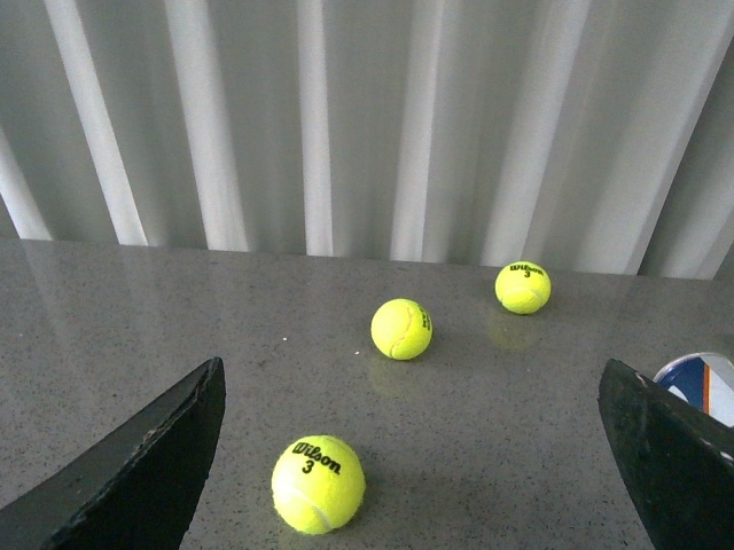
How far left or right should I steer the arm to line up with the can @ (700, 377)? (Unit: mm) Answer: 231 mm to the right to line up with the can @ (700, 377).
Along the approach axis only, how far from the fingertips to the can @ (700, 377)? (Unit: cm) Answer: Estimated 16.9 cm.
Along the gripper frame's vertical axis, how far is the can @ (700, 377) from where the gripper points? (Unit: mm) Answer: The up/down offset of the can @ (700, 377) from the tool axis, in the tool frame, is 153 mm down.
